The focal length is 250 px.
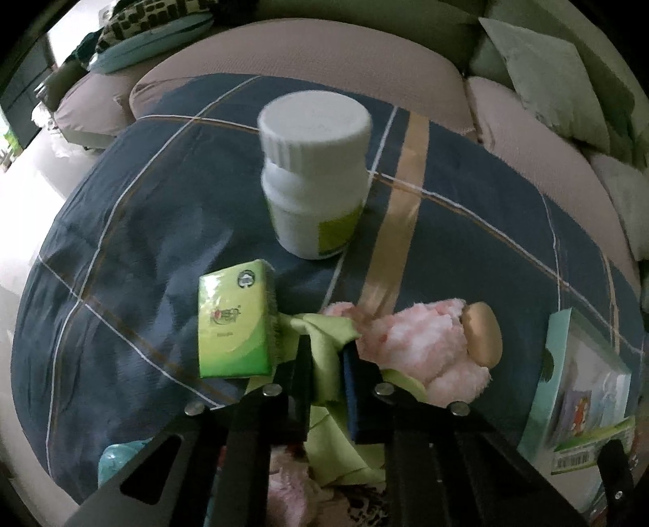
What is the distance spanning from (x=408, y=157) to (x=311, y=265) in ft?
0.48

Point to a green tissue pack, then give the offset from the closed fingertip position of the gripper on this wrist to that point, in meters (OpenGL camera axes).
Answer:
(233, 324), offset (-0.047, 0.011, 0.007)

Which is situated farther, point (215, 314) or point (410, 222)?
point (410, 222)

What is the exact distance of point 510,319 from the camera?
0.534 feet

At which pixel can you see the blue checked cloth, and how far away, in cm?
[142, 243], 15.6 cm

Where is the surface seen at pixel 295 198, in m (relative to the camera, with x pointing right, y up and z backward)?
(-0.013, 0.038, -0.113)

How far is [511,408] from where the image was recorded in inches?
5.45

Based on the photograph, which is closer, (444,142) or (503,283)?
(503,283)

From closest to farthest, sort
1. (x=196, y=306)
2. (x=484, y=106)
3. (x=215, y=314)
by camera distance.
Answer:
1. (x=215, y=314)
2. (x=196, y=306)
3. (x=484, y=106)

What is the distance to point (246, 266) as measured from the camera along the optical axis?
0.436ft

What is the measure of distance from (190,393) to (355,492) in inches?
4.52

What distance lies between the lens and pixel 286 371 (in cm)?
9.2

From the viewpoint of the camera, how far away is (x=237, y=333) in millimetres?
121

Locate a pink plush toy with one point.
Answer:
(422, 345)

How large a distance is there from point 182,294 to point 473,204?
0.25 metres

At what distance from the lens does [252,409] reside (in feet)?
0.22

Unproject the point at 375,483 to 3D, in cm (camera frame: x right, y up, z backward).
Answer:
(2.7, -10.4, -9.3)

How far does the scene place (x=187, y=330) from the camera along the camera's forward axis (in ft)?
0.47

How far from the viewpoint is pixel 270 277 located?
0.14 m

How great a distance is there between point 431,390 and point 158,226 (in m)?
0.22

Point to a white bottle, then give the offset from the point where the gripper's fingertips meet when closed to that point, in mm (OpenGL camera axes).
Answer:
(314, 174), offset (-4, 79, 31)
